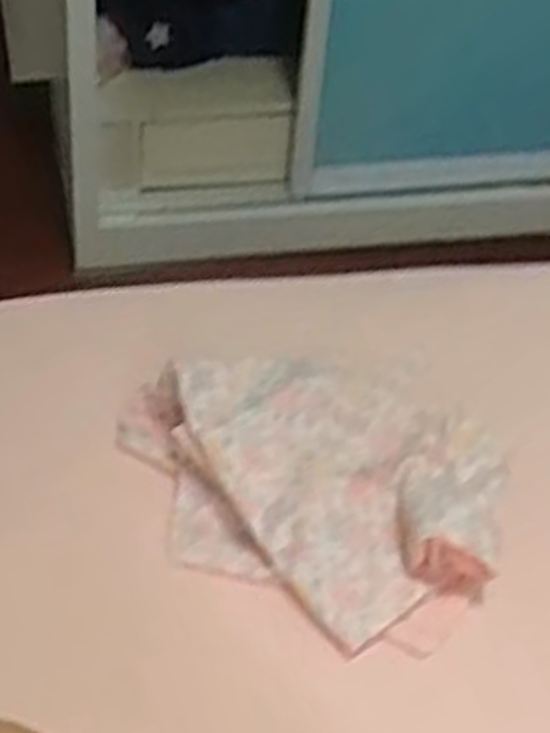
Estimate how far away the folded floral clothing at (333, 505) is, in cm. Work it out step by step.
Endpoints: (137, 388), (490, 581)
Physical size ≈ 33.7 cm
Size in the image = sqrt((490 - 137)^2 + (581 - 388)^2) = 402 px
Focal length ≈ 1140 px
Depth = focal length * physical size / size in the image = 1140 * 33.7 / 402 = 95.6 cm
